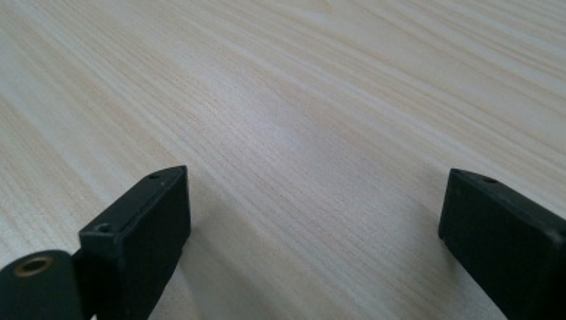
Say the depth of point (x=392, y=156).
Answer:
Maybe 117 millimetres.
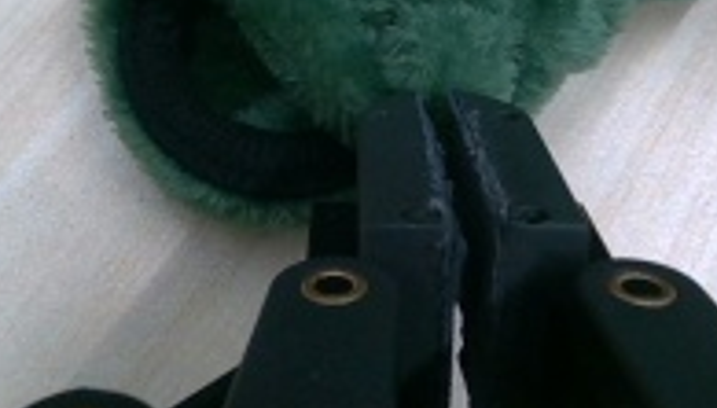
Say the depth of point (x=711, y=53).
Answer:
Maybe 141 millimetres.
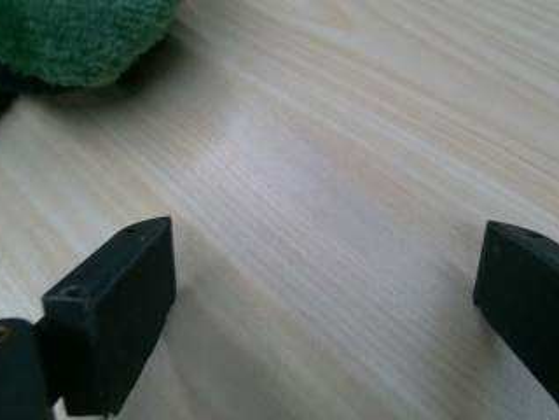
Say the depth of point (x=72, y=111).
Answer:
Maybe 137 millimetres.
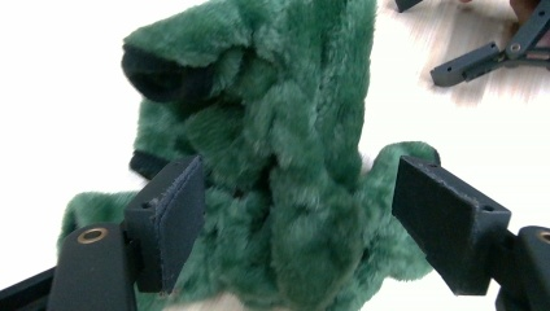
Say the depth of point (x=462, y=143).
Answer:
Maybe 199 millimetres.
